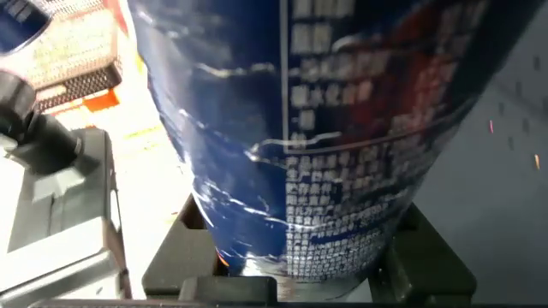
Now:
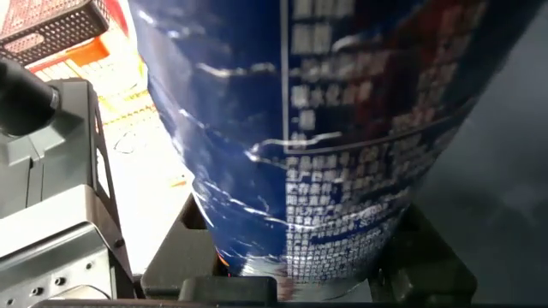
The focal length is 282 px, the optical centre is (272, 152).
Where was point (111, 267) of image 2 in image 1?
[119, 291]
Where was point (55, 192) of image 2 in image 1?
[73, 224]
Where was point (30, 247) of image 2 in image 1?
[48, 274]
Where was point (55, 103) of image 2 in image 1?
[78, 150]
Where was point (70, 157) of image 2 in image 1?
[88, 194]
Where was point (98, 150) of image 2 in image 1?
[112, 188]
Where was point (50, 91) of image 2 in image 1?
[74, 140]
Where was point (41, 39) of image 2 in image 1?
[63, 90]
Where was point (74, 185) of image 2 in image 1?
[91, 217]
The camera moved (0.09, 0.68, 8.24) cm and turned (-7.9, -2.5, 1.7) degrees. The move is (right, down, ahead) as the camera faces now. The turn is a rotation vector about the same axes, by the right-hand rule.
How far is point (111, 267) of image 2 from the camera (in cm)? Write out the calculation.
In image 1: (119, 291)
Lens distortion: small
Corrected for the turn = (119, 291) rotated by (7.9, 2.5, -1.7) degrees = (146, 247)
Shift in x = 146 - 111 = 35 px
Pixels from centre = 146 - 272 = -126 px
Depth = (focal length · move right - pixels from centre · move ahead) / shift = (282 · 0.09 - (-126) · 8.24) / 35 = (25.38 - (-1038.24)) / 35 = 1063.62 / 35 = 30.4 cm
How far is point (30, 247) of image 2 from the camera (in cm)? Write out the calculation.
In image 1: (48, 274)
Lens distortion: small
Corrected for the turn = (48, 274) rotated by (7.9, 2.5, -1.7) degrees = (80, 233)
Shift in x = 80 - 30 = 50 px
Pixels from centre = 80 - 272 = -192 px
Depth = (focal length · move right - pixels from centre · move ahead) / shift = (282 · 0.09 - (-192) · 8.24) / 50 = (25.38 - (-1582.08)) / 50 = 1607.46 / 50 = 32.1 cm
